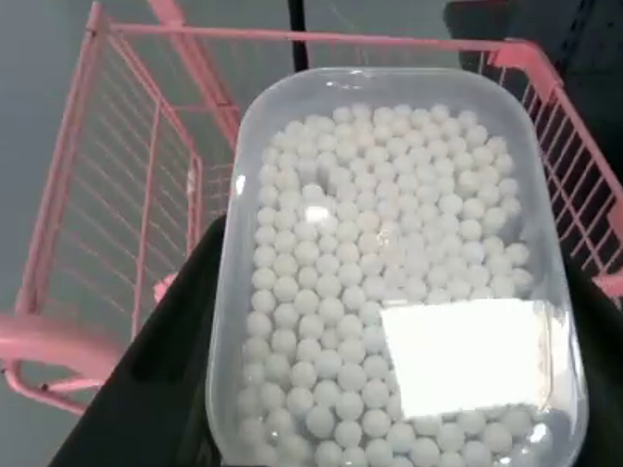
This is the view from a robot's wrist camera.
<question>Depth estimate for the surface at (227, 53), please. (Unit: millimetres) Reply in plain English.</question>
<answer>The camera sees the surface at (227, 53) at a depth of 1623 millimetres.</answer>
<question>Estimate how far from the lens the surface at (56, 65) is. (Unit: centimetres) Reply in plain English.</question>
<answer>The camera sees the surface at (56, 65) at a depth of 160 centimetres.</answer>
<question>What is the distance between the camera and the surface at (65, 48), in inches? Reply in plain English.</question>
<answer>The surface at (65, 48) sits 65 inches from the camera.</answer>
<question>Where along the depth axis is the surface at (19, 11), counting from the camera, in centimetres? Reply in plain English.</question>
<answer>The distance from the camera to the surface at (19, 11) is 173 centimetres.</answer>
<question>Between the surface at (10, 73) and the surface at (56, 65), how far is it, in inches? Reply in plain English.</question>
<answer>The direct distance between the surface at (56, 65) and the surface at (10, 73) works out to 5 inches.</answer>
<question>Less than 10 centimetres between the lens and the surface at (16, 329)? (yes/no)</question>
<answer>no</answer>
